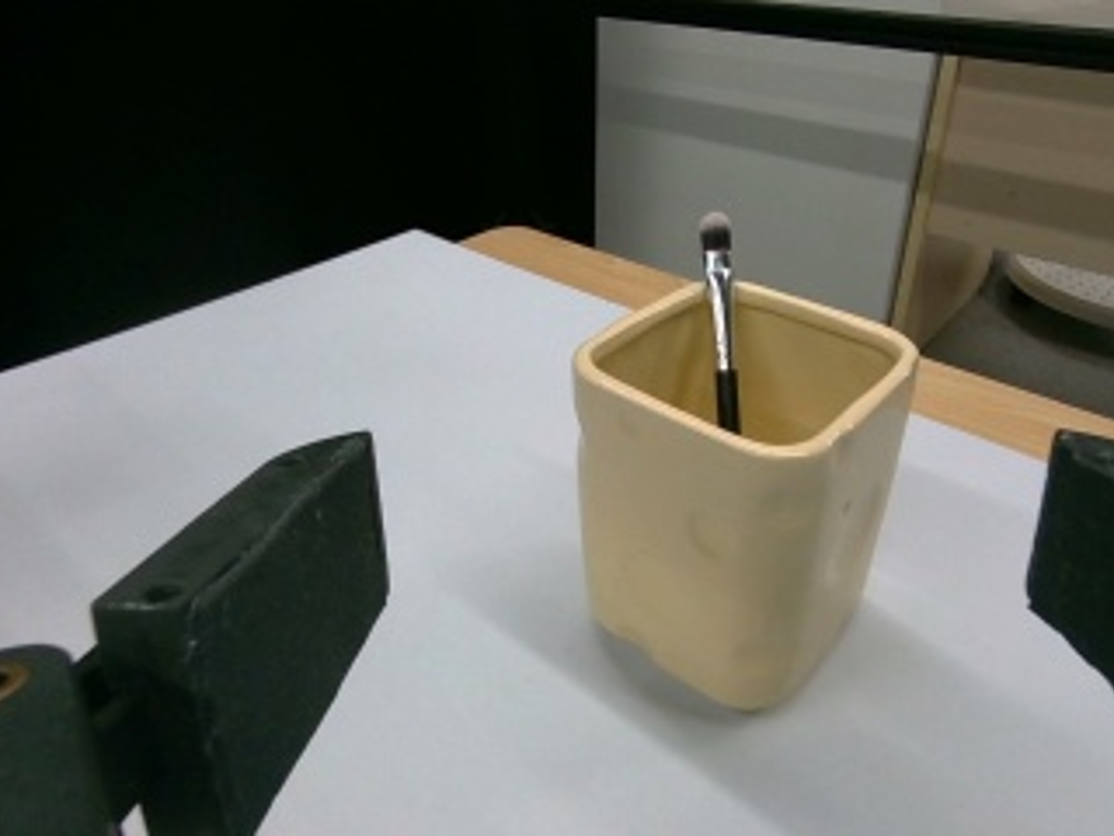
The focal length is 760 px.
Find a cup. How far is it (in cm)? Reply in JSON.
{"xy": [743, 499], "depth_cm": 18.7}
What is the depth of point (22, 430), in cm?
37.7
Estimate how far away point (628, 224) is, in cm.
181.5
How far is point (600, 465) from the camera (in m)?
0.22
